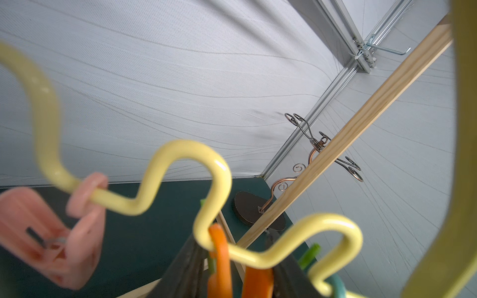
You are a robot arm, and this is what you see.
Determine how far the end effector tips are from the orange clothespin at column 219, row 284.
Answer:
2.3 centimeters.
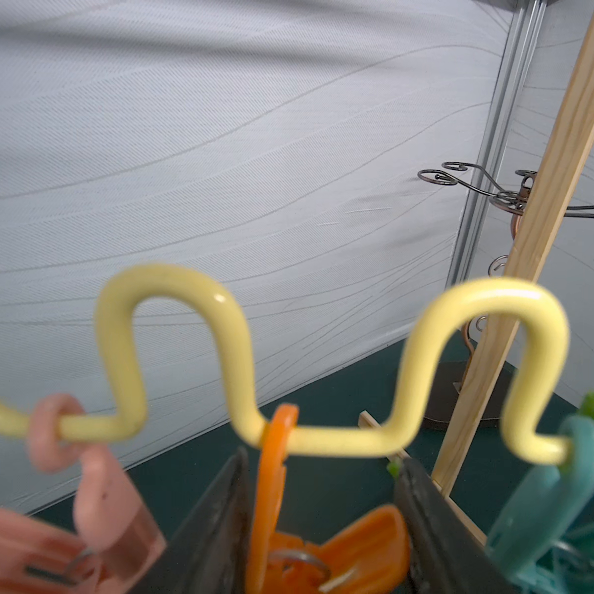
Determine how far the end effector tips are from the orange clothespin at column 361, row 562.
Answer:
2.1 centimeters.
